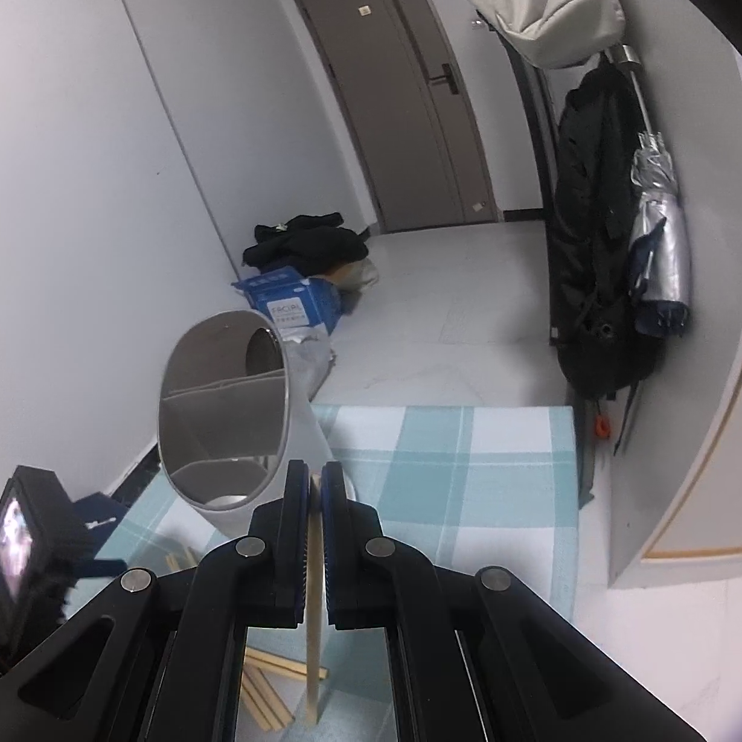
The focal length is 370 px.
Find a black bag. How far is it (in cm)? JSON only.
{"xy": [602, 353], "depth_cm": 37.5}
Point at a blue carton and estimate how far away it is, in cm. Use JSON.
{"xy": [293, 302], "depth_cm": 143.7}
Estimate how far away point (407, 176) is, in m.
2.200
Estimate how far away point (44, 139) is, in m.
0.704
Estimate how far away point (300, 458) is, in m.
0.224
